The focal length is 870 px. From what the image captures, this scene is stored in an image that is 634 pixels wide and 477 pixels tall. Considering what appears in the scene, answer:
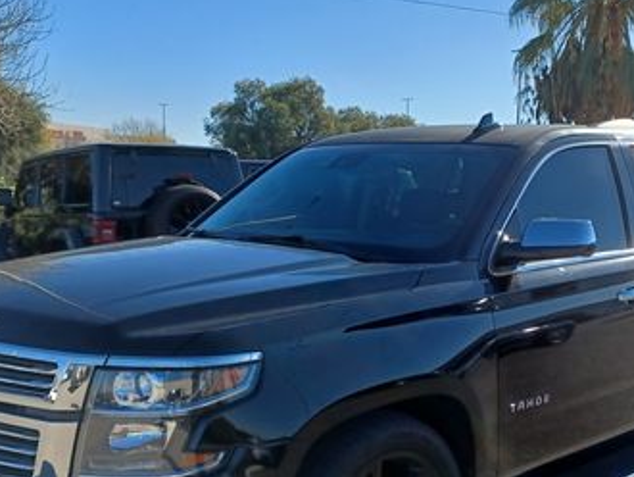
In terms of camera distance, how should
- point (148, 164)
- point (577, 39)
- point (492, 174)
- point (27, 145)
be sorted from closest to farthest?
1. point (492, 174)
2. point (148, 164)
3. point (577, 39)
4. point (27, 145)

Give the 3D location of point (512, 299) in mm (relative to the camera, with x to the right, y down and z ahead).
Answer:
(773, 240, 3430)

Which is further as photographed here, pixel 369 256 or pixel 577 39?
pixel 577 39

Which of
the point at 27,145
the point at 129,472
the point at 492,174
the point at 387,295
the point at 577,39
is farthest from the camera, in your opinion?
the point at 27,145

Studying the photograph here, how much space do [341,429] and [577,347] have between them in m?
1.35

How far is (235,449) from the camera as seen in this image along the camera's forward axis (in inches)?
99.2

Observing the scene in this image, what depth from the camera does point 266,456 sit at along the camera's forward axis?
2.56 meters

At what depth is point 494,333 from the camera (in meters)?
3.31

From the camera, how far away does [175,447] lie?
8.21 feet

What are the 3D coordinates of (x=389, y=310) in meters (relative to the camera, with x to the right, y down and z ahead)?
(0.25, 0.25, 3.01)

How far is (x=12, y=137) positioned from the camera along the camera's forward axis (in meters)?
32.3

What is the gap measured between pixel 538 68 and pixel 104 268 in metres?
19.0

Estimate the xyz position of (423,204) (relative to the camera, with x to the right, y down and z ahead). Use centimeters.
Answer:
(46, -14, 379)

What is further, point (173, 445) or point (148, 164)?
point (148, 164)

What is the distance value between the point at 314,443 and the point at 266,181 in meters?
2.12

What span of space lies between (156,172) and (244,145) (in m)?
44.9

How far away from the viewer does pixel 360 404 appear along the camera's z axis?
2814mm

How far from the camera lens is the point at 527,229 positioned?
345 cm

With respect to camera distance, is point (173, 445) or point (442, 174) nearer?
point (173, 445)

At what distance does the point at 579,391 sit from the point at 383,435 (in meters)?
1.25

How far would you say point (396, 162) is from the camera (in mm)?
4126

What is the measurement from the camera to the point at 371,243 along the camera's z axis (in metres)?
3.62

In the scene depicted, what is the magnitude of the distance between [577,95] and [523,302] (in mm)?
17610
